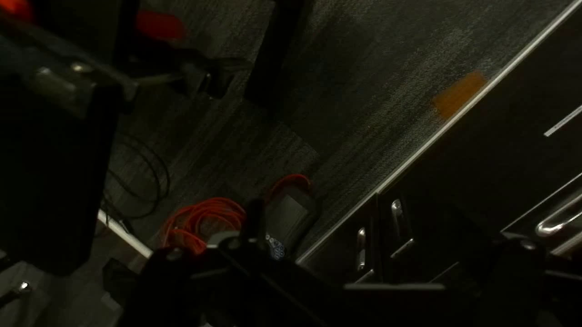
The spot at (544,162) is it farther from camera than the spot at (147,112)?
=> No
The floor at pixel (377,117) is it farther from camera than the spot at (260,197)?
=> No
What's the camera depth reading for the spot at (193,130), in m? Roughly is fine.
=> 1.15 meters
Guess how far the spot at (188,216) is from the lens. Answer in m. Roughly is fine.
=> 1.26 meters
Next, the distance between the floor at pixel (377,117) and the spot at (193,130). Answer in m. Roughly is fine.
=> 0.61 meters
